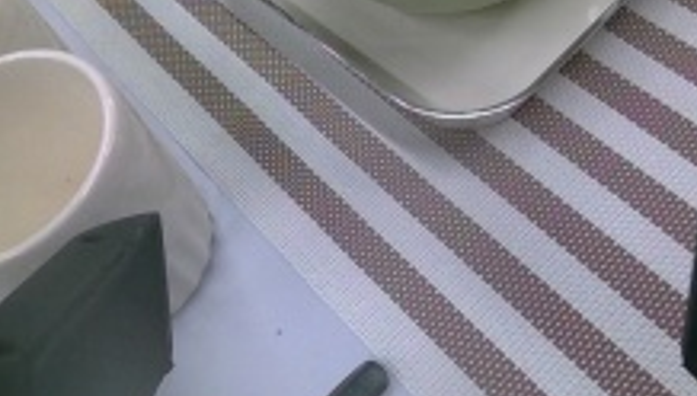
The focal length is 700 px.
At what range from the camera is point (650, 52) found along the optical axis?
8.61 inches

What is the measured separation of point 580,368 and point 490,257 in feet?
0.129

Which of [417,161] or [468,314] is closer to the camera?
[468,314]

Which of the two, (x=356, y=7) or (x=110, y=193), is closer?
(x=110, y=193)

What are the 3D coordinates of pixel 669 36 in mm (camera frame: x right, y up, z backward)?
(103, 52, -220)

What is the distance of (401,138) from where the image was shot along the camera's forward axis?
225 mm

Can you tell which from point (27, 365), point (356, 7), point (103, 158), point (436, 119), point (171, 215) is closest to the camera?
point (27, 365)

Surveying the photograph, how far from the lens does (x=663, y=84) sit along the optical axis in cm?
21.3

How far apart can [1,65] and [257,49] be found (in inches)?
3.70

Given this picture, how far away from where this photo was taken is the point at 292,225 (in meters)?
0.220

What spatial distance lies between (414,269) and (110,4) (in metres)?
0.172

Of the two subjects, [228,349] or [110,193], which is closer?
[110,193]

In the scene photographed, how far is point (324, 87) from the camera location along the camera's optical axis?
241 mm

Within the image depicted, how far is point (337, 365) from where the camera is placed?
0.643 ft

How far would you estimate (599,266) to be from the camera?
0.630 feet

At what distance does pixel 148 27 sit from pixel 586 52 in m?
0.164

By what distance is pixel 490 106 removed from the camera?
0.201m

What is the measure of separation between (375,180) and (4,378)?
170 mm

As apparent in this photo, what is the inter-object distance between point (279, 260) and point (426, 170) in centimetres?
5.3

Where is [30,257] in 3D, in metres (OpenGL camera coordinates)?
(-0.071, -0.013, -0.157)

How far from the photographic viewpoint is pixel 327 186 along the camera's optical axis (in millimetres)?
223

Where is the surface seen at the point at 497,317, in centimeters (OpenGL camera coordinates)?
(4.1, -3.3, -19.2)

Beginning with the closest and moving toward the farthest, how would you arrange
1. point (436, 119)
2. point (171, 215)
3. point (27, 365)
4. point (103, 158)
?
point (27, 365)
point (103, 158)
point (171, 215)
point (436, 119)
